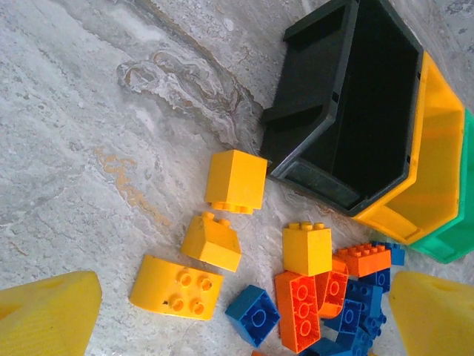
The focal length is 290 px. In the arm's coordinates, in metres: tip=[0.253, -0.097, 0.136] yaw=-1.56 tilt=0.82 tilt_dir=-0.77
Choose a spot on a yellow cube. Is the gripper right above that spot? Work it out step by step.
Yellow cube: pixel (235, 181)
Where the gripper would land: (131, 246)
Gap right in the picture ≈ 0.061 m
Gap up in the picture ≈ 0.044 m
Picture right, in the arm's axes = (cos(yaw), sin(yaw)) = (cos(-1.56), sin(-1.56)) = (0.011, -1.000)
Picture up, in the arm's axes = (-sin(yaw), cos(yaw)) = (1.000, 0.011)
Move = gap right · picture right + gap up · picture up = 0.061 · (0.011, -1.000) + 0.044 · (1.000, 0.011) = (0.045, -0.061) m
Target = tip + move = (0.253, -0.097) + (0.045, -0.061) = (0.298, -0.158) m
Length of the move = √(0.045² + (-0.061)²) = 0.076 m
Lined up (within 0.02 m)? 0.076 ≥ 0.02, so no
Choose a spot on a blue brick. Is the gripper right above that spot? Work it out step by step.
Blue brick: pixel (252, 313)
Where the gripper would land: (131, 246)
Gap right in the picture ≈ 0.087 m
Gap up in the picture ≈ -0.055 m
Picture right, in the arm's axes = (cos(yaw), sin(yaw)) = (cos(-1.56), sin(-1.56)) = (0.011, -1.000)
Picture up, in the arm's axes = (-sin(yaw), cos(yaw)) = (1.000, 0.011)
Move = gap right · picture right + gap up · picture up = 0.087 · (0.011, -1.000) + (-0.055) · (1.000, 0.011) = (-0.054, -0.088) m
Target = tip + move = (0.253, -0.097) + (-0.054, -0.088) = (0.199, -0.185) m
Length of the move = √((-0.054)² + (-0.088)²) = 0.103 m
Lined up (within 0.02 m)? 0.103 ≥ 0.02, so no
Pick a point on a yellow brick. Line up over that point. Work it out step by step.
Yellow brick: pixel (170, 288)
Where the gripper would land: (131, 246)
Gap right in the picture ≈ 0.021 m
Gap up in the picture ≈ -0.026 m
Picture right, in the arm's axes = (cos(yaw), sin(yaw)) = (cos(-1.56), sin(-1.56)) = (0.011, -1.000)
Picture up, in the arm's axes = (-sin(yaw), cos(yaw)) = (1.000, 0.011)
Move = gap right · picture right + gap up · picture up = 0.021 · (0.011, -1.000) + (-0.026) · (1.000, 0.011) = (-0.026, -0.021) m
Target = tip + move = (0.253, -0.097) + (-0.026, -0.021) = (0.227, -0.118) m
Length of the move = √((-0.026)² + (-0.021)²) = 0.033 m
Lined up before moving (within 0.02 m)? 0.033 ≥ 0.02, so no
